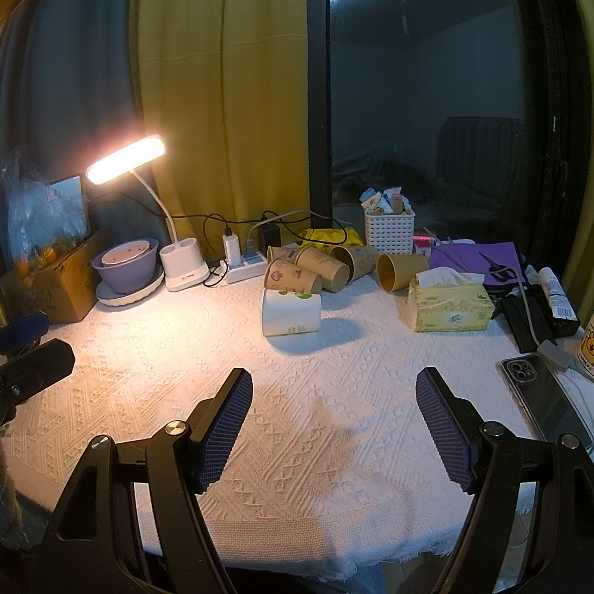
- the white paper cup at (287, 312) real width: 8.0 cm
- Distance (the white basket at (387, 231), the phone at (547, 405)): 42.4 cm
